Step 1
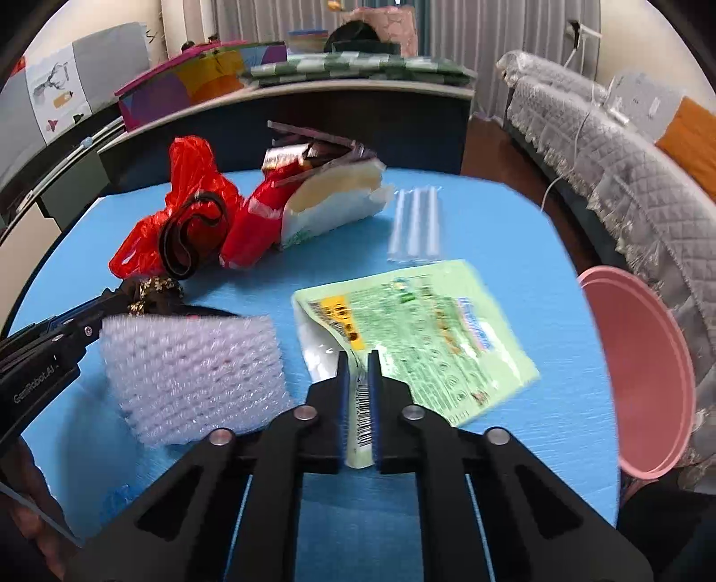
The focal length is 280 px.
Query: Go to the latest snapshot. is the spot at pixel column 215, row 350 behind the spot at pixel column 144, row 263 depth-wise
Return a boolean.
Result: False
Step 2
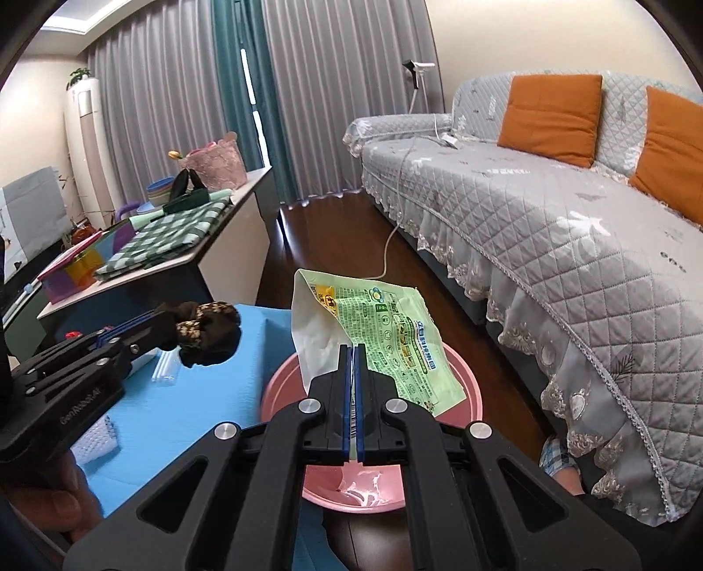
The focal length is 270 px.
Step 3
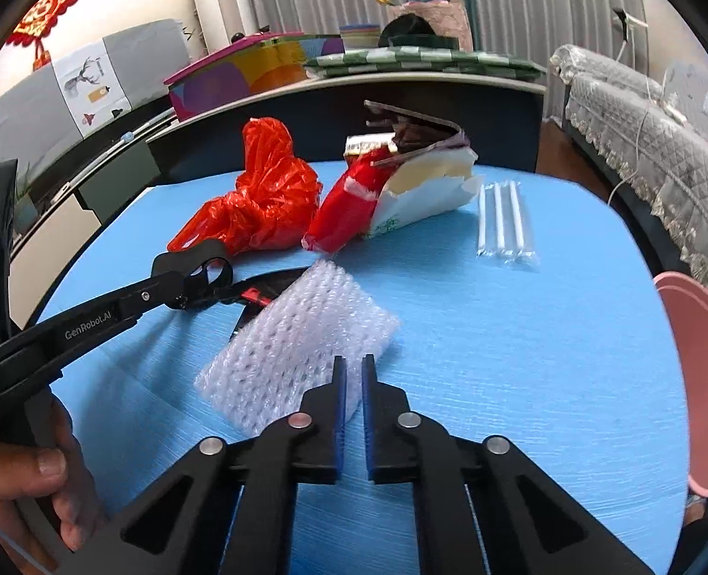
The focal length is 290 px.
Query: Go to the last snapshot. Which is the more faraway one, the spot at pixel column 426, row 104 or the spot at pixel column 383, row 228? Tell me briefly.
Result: Looks like the spot at pixel column 426, row 104.
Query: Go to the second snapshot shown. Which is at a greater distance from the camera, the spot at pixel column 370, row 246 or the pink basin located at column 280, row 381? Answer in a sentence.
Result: The spot at pixel column 370, row 246 is further away.
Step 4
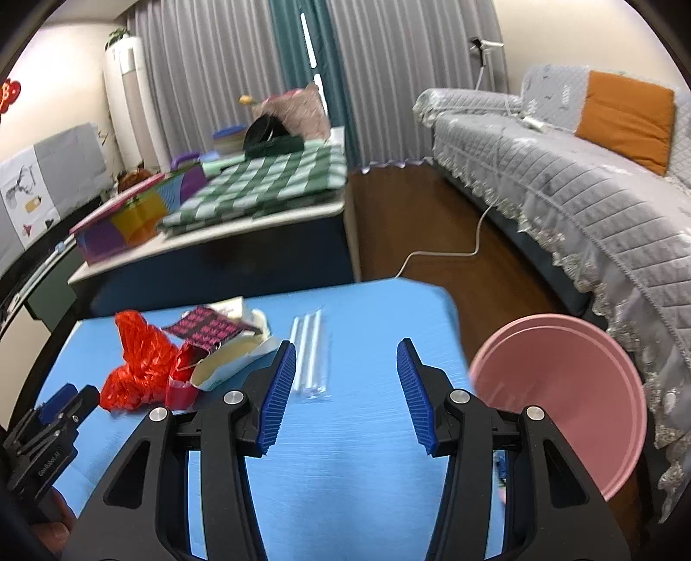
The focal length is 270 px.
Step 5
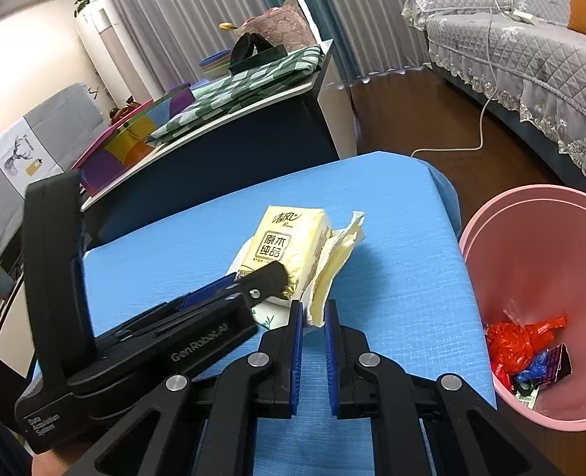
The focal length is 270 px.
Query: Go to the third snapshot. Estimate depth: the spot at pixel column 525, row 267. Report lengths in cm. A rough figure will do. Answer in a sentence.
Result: The spot at pixel column 525, row 267 sits about 17 centimeters away.
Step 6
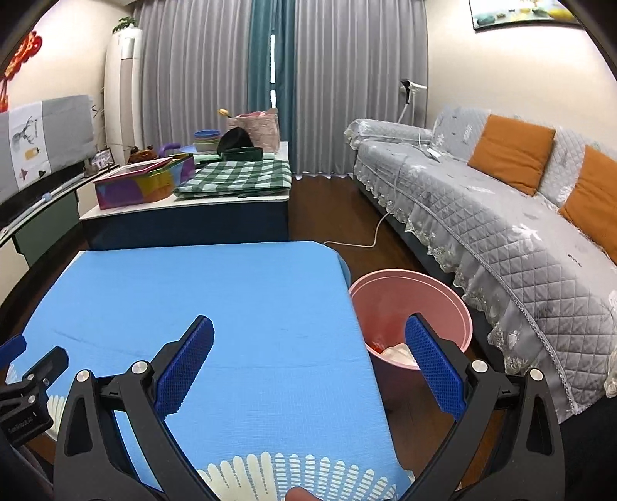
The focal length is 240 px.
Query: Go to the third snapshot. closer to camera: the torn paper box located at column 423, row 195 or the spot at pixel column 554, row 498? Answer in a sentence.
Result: The spot at pixel column 554, row 498 is closer.
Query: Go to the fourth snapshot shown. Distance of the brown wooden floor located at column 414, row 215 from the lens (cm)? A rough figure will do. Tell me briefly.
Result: About 117 centimeters.
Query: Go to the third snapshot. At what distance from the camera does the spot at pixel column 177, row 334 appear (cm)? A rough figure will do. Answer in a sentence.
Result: I'd estimate 18 centimeters.
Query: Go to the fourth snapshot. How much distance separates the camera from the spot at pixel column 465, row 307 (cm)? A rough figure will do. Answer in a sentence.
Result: I'd say 67 centimeters.
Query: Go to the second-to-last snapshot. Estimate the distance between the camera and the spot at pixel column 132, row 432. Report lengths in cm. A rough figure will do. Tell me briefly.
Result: Roughly 4 centimeters.
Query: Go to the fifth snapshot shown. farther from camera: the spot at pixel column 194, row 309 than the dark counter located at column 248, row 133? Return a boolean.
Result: False
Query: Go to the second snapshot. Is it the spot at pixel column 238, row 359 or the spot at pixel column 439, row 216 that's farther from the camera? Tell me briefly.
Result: Probably the spot at pixel column 439, row 216.
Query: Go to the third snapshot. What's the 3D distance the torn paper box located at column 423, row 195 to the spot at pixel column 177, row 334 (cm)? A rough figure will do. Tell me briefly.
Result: Approximately 19 centimeters.
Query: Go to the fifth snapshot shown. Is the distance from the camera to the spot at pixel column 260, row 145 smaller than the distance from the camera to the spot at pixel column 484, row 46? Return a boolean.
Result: True
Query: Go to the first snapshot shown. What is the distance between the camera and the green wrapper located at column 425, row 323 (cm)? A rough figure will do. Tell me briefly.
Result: Depth: 15 centimeters.
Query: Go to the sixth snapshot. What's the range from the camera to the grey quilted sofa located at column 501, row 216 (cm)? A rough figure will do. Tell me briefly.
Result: 46 centimeters from the camera.
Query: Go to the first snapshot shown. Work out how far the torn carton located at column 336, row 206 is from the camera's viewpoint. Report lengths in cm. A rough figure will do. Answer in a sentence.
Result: The torn carton located at column 336, row 206 sits about 16 centimeters away.
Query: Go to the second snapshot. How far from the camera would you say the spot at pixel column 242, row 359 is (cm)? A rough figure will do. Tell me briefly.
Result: Somewhere near 31 centimeters.
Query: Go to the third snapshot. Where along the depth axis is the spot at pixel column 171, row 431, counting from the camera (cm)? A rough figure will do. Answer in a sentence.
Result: The depth is 13 centimeters.
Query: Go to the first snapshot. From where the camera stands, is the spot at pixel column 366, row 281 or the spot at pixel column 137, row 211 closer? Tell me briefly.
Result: The spot at pixel column 366, row 281.
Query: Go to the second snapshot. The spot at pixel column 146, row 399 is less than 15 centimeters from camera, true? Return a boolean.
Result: False
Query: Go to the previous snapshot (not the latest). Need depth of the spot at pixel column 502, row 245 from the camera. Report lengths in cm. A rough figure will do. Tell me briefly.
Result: Around 23 centimeters.
